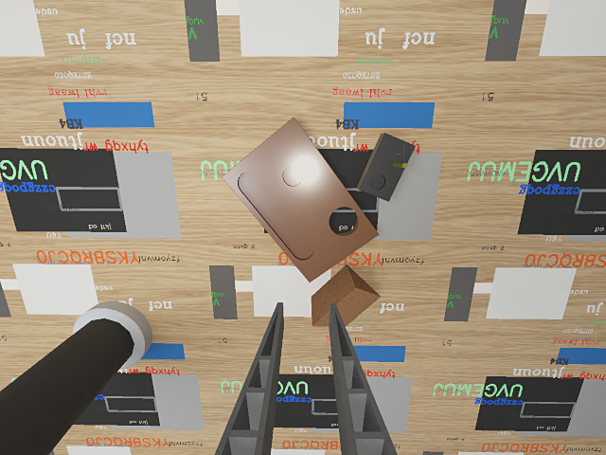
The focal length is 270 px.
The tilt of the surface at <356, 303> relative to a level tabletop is 44°.
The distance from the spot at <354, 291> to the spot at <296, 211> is 10.4 cm.
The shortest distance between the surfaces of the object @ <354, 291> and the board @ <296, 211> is 1.2 cm.
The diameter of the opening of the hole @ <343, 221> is 3.3 cm.
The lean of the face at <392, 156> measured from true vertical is 90°.
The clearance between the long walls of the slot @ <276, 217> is 2.6 cm.
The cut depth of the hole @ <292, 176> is 0.7 cm.
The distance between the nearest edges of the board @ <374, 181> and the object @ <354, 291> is 8.7 cm.
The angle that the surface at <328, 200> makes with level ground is 0°.
